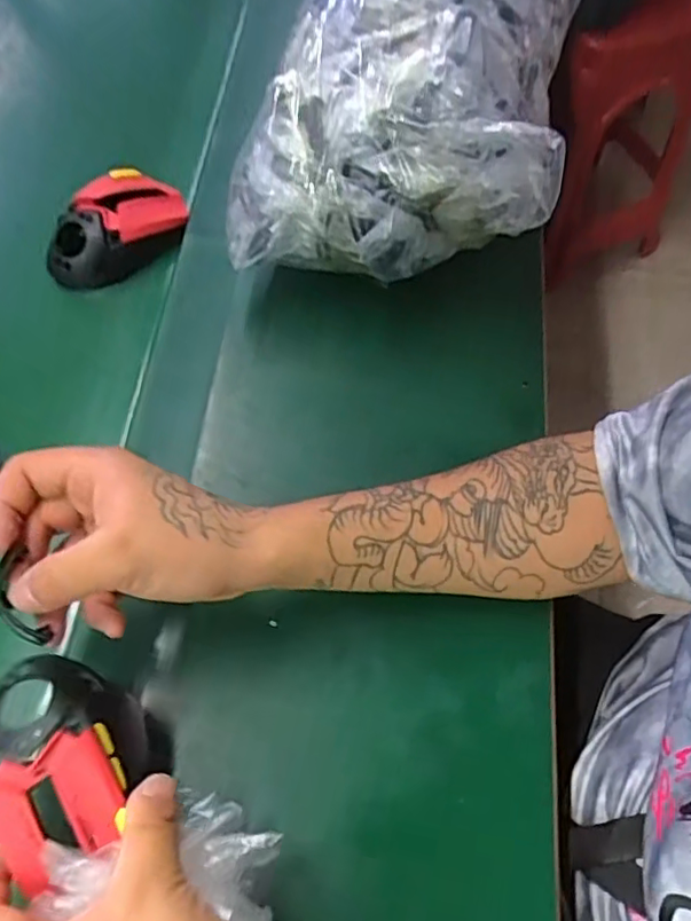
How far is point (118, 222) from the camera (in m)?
0.508
